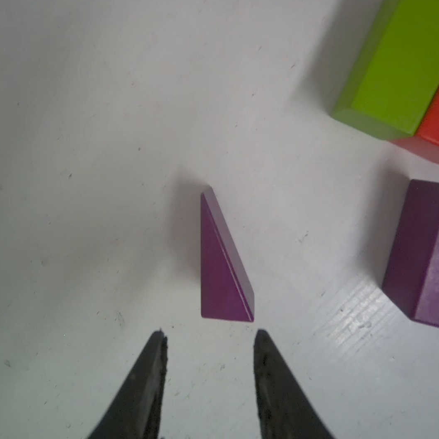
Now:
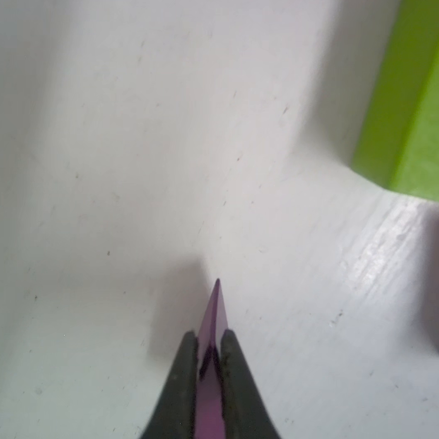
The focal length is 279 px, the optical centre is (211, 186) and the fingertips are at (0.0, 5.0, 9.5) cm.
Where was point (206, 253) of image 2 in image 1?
[214, 163]
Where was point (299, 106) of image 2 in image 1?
[302, 65]
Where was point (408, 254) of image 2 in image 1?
[363, 194]
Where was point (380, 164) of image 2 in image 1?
[347, 98]
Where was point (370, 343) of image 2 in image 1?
[325, 265]
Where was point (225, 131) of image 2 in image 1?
[248, 72]
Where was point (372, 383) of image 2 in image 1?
[321, 303]
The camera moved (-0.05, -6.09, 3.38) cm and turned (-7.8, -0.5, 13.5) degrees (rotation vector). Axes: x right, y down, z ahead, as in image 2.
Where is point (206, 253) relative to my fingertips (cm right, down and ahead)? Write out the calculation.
Same point in image 1: (214, 163)
Lens distortion: small
Corrected for the turn = (214, 163) rotated by (7.8, 0.5, -13.5) degrees = (206, 124)
Shift in y = 124 − 253 = -129 px
Pixels from centre = 124 − 186 = -62 px
Depth = (focal length × move down − pixels from centre × move ahead) ÷ shift = (279 × (-6.09) − (-62) × 3.38) ÷ (-129) = (-1699.11 − (-209.56)) ÷ (-129) = -1489.55 ÷ (-129) = 11.5 cm
Right of the camera ≈ -0.2 cm
Down from the camera ≈ 2.6 cm
Offset = (right, down, depth) − fingertips = (-0.2, 2.6, 11.5) − (0.0, 5.0, 9.5) = (-0.2, -2.4, 2.0) cm
Between the fingers? no
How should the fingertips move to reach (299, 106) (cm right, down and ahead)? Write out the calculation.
Same point in image 1: (302, 65)
Lens distortion: small
Corrected for the turn = (302, 65) rotated by (7.8, 0.5, -13.5) degrees = (274, -4)
Shift in y = -4 − 106 = -110 px
Pixels from centre = -4 − 186 = -190 px
Depth = (focal length × move down − pixels from centre × move ahead) ÷ shift = (279 × (-6.09) − (-190) × 3.38) ÷ (-110) = (-1699.11 − (-642.2)) ÷ (-110) = -1056.91 ÷ (-110) = 9.6 cm
Right of the camera ≈ 3.0 cm
Down from the camera ≈ -2.6 cm
Offset = (right, down, depth) − fingertips = (3.0, -2.6, 9.6) − (0.0, 5.0, 9.5) = (3.0, -7.6, 0.1) cm
Between the fingers? no
